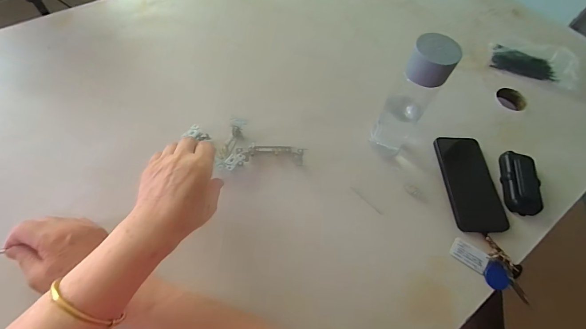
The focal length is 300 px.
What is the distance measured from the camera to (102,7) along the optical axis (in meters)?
0.65

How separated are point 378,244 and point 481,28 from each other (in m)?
0.55

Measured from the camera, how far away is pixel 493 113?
1.874 ft

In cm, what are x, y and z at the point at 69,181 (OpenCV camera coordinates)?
(-34.6, 2.6, 45.9)

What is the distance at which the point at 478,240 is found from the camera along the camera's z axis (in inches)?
17.03

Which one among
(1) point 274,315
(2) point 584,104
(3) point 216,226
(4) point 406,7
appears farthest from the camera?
(4) point 406,7

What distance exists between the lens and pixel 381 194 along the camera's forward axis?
1.500 feet

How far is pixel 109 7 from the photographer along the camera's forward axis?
64.9 cm

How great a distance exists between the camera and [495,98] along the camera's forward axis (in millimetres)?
583

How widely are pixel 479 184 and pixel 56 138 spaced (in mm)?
701

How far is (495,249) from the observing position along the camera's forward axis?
0.42 metres

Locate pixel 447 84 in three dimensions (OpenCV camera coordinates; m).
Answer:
(0.349, -0.180, 0.670)

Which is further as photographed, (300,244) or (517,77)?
(517,77)

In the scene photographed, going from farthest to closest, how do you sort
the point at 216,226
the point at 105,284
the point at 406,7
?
the point at 406,7 → the point at 216,226 → the point at 105,284

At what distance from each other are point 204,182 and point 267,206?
149mm

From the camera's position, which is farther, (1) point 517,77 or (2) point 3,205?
(1) point 517,77

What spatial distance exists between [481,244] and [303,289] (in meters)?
0.27

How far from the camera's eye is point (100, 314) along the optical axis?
0.25m

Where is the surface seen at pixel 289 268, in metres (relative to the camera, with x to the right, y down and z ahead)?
(-0.005, 0.150, 0.426)

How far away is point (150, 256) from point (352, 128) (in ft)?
1.15

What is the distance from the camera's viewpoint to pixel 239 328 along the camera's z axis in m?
0.29

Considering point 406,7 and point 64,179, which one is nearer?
point 64,179

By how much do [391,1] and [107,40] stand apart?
0.65 meters
